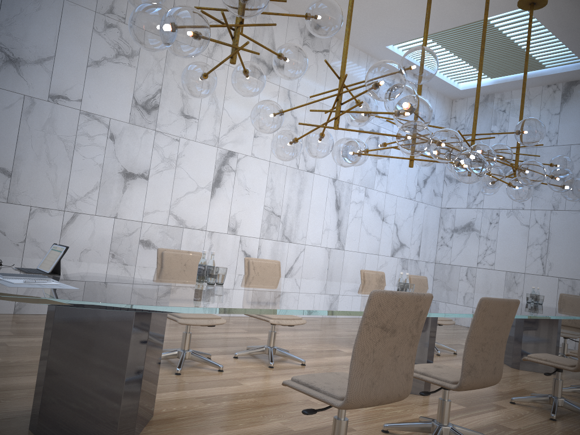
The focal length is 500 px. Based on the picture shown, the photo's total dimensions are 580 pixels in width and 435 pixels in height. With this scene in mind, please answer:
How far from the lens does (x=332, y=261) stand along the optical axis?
911cm

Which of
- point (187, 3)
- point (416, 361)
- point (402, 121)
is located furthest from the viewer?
point (187, 3)

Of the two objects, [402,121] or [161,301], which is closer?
[161,301]

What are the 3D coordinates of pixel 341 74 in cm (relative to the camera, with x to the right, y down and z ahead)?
(42, -117, 411)

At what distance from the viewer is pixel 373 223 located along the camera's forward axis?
9833 millimetres

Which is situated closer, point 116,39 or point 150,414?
point 150,414

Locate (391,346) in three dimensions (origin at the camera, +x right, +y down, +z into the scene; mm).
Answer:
(496, 629, 2450)

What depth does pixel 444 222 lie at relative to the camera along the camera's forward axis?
1124cm

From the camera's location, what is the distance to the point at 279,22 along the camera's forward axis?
26.7 ft

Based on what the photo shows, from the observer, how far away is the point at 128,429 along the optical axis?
8.73 feet

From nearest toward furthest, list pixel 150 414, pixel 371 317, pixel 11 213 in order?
1. pixel 371 317
2. pixel 150 414
3. pixel 11 213

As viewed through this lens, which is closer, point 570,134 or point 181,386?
point 181,386

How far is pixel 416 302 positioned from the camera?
8.15 feet

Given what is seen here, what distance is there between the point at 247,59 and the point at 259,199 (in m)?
2.18

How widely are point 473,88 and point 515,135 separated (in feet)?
20.2

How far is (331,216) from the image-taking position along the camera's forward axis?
9071 millimetres

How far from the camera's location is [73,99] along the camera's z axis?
20.0 feet

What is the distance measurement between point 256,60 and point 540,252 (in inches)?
252

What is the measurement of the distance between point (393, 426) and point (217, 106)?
17.7 ft

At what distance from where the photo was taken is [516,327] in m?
6.39

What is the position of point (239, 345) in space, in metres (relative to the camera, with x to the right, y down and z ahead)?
(-0.56, 1.43, 5.62)

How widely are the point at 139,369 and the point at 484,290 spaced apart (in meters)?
9.04

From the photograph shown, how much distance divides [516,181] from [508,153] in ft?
1.08
